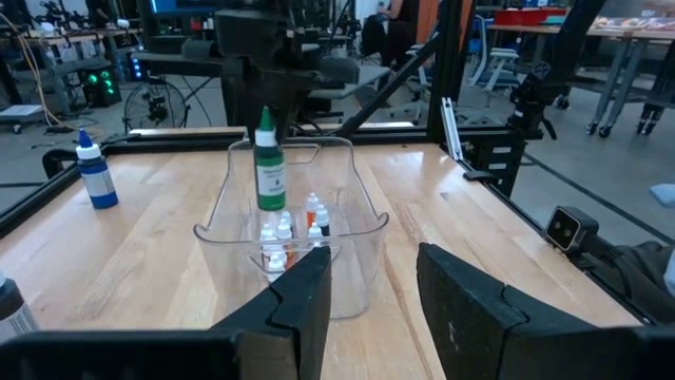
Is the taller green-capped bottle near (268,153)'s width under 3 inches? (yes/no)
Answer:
Yes
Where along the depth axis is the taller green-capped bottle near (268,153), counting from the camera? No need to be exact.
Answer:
37 centimeters
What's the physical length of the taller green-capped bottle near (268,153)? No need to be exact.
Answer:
12 centimeters
